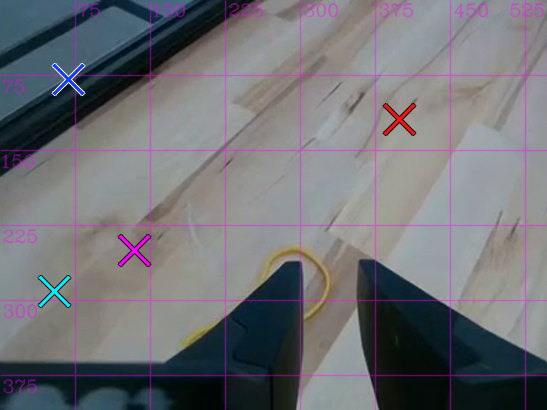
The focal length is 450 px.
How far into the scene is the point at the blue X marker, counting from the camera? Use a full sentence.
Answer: The point at the blue X marker sits 12.6in from the camera.
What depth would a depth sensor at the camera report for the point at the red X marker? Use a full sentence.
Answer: The distance between the camera and the point at the red X marker comes out to 12.8in.
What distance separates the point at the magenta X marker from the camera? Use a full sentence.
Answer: Looking through the camera, the point at the magenta X marker is about 10.1in away.
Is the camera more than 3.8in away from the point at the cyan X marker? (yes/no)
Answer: yes
